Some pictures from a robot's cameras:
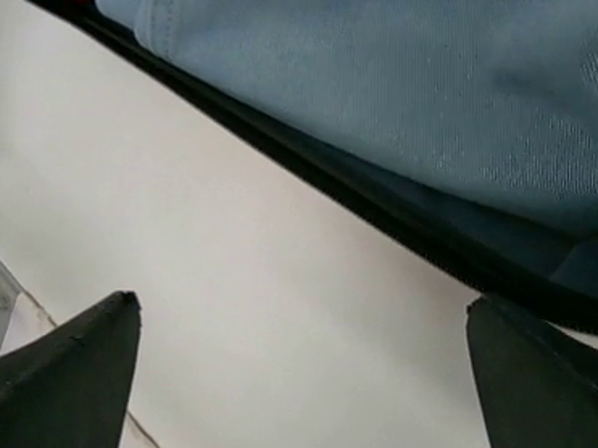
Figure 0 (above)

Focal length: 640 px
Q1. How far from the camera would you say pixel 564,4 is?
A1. 0.174 meters

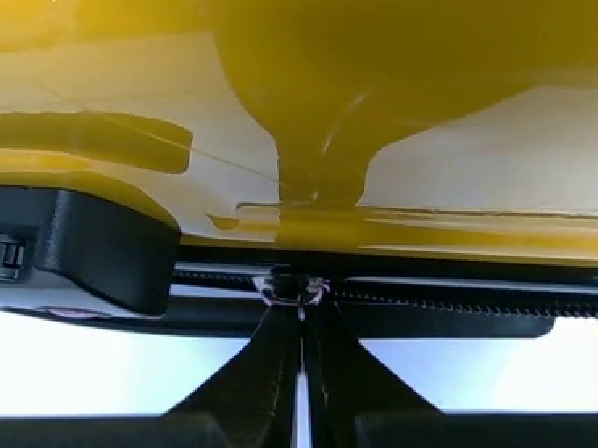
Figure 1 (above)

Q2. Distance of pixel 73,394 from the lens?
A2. 0.276 meters

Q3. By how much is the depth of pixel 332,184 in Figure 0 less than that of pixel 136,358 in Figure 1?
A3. 0.061 meters

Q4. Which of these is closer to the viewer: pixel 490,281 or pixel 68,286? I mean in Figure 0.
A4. Pixel 490,281

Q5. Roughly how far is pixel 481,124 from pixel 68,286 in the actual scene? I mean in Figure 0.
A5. 0.388 meters

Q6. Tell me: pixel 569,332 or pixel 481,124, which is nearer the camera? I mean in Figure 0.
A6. Pixel 569,332

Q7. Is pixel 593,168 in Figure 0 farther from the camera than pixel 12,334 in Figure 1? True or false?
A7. False

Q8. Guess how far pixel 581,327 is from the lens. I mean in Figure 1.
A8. 0.217 meters

